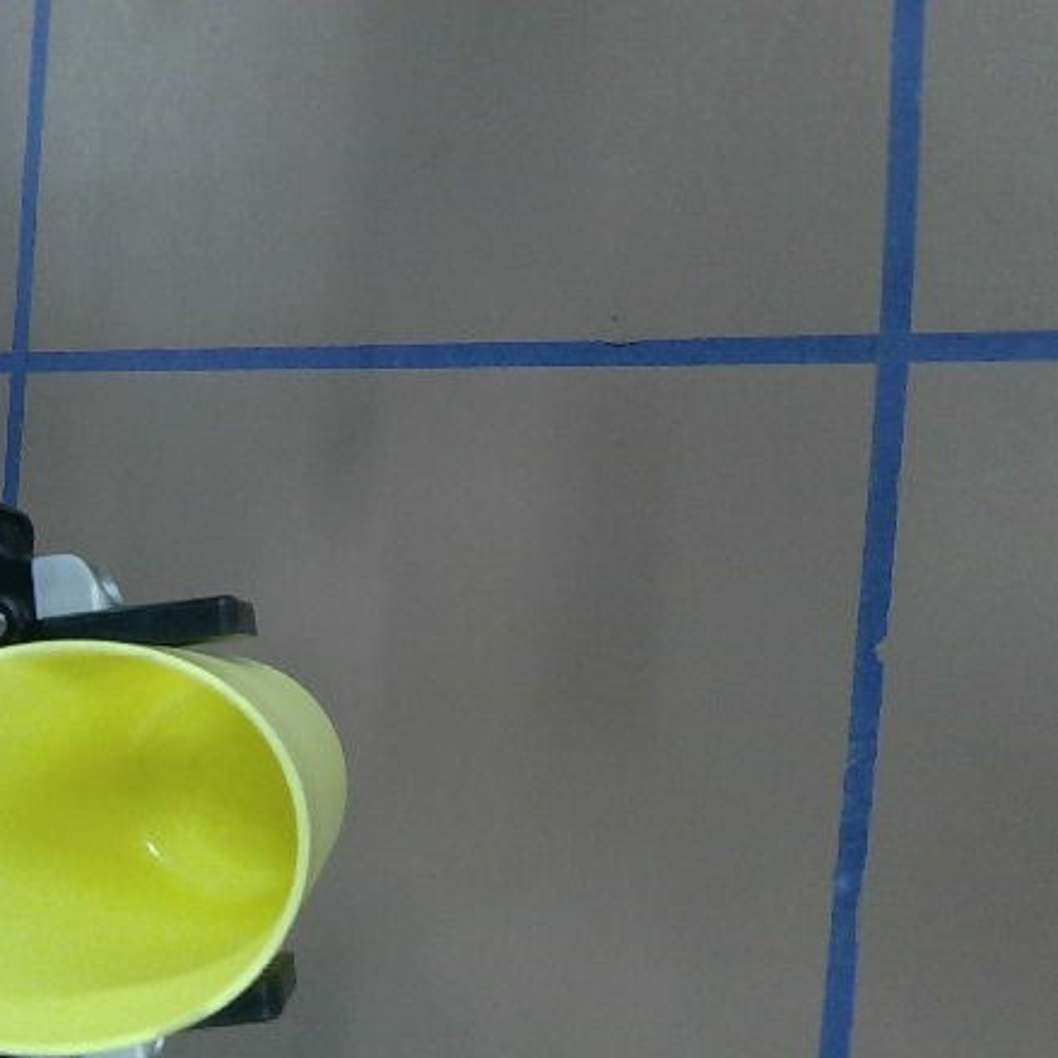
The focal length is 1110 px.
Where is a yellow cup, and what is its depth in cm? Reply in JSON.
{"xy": [73, 842], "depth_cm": 21.9}
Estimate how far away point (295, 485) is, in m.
0.487
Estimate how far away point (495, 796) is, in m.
0.444
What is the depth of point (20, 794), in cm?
21.0
